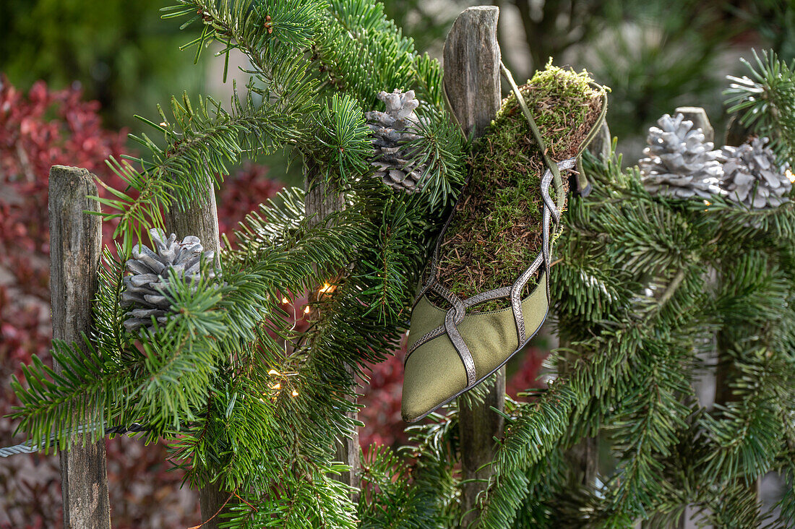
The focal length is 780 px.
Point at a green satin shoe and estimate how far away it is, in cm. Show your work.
Location: (456, 315)
Opposite edges: (415, 420), (595, 86)
Apparent size = sqrt((595 - 415)^2 + (420 - 86)^2) = 379 px
Physical size: about 24.7 cm
Depth = focal length * physical size / apparent size = 780 * 24.7 / 379 = 50.8 cm
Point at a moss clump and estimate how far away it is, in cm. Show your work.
Location: (515, 183)
Opposite edges: (460, 296), (570, 71)
Apparent size = sqrt((570 - 460)^2 + (296 - 71)^2) = 250 px
Physical size: about 17.2 cm
Depth = focal length * physical size / apparent size = 780 * 17.2 / 250 = 53.7 cm
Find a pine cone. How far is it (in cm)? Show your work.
Location: (158, 276)
Opposite edges: (124, 325), (188, 235)
Apparent size = sqrt((188 - 124)^2 + (325 - 235)^2) = 110 px
Physical size: about 6.6 cm
Depth = focal length * physical size / apparent size = 780 * 6.6 / 110 = 46.8 cm
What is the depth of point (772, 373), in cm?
68.2
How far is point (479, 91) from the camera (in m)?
0.568
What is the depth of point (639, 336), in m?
0.621
